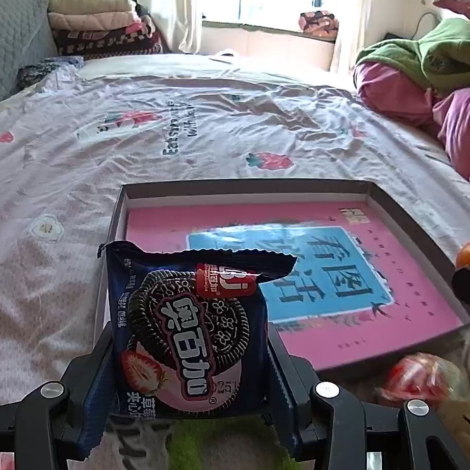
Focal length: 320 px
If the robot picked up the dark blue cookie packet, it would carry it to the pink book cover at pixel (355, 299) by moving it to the right in the frame.
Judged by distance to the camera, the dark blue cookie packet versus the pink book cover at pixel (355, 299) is closer.
